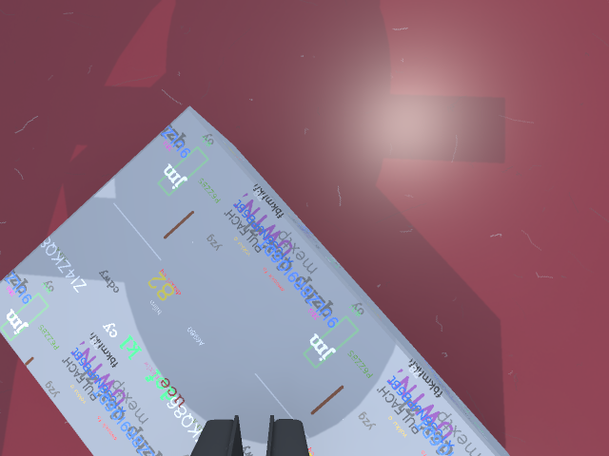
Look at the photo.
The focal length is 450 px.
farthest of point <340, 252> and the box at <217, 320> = Point <340, 252>.
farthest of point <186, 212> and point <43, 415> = Point <43, 415>.
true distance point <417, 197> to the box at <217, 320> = 3 inches.
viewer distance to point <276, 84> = 6 inches.
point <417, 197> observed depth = 6 inches.
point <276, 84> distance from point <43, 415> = 5 inches.
